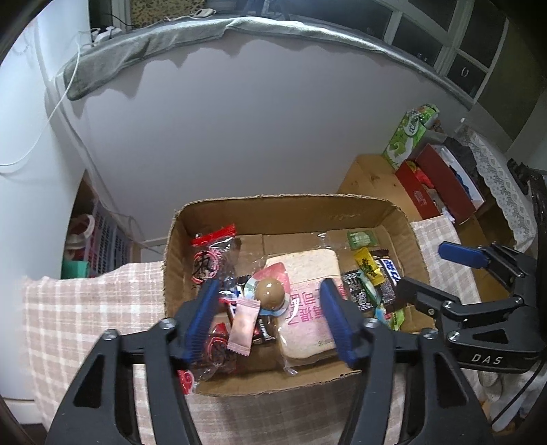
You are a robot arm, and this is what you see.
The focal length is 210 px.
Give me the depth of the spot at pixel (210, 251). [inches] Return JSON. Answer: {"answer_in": 7.7}
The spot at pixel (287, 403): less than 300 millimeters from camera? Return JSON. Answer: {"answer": true}
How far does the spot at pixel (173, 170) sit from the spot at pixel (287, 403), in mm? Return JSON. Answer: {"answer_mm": 650}
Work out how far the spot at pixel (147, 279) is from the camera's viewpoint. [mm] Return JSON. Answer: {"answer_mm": 212}
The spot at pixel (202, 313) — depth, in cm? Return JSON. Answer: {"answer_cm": 8.9}
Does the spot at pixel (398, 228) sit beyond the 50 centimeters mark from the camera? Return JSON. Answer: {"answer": false}
